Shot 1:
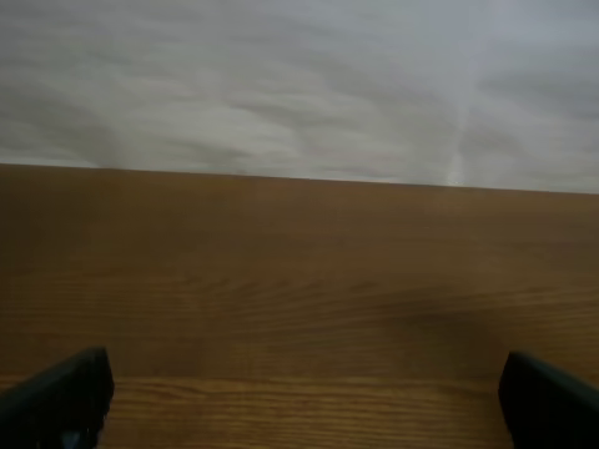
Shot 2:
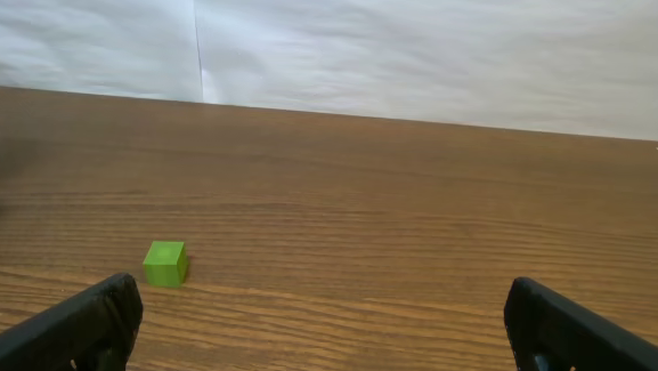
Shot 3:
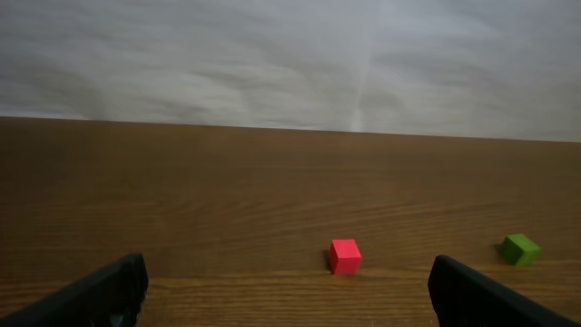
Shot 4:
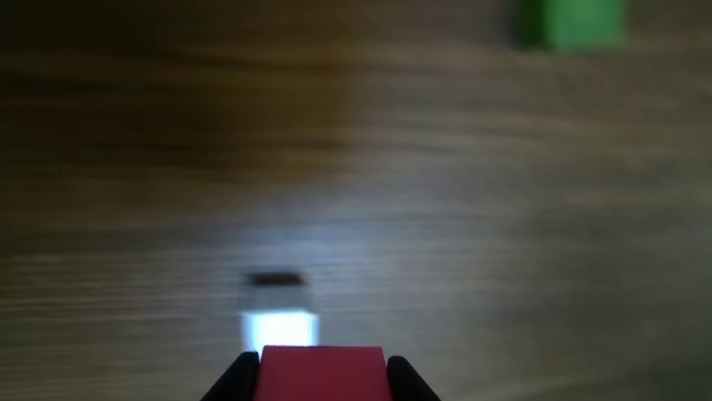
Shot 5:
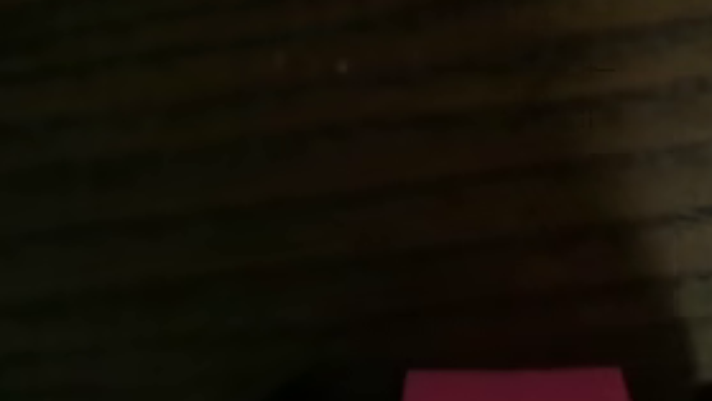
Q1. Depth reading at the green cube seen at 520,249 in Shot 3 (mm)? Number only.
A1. 351

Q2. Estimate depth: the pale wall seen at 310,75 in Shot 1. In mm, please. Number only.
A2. 576

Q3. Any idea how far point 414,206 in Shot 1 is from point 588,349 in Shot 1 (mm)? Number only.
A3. 287

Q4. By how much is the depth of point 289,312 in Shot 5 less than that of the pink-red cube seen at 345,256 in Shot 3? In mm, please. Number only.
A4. 209

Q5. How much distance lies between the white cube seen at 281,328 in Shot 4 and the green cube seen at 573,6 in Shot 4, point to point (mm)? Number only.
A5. 164

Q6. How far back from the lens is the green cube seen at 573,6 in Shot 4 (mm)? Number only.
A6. 176

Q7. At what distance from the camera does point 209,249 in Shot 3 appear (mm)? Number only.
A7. 335

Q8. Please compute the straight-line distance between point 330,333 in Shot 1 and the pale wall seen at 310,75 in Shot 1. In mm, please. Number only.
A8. 379

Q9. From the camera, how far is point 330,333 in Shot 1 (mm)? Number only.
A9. 356

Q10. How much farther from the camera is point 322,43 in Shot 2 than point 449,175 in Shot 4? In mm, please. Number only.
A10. 369

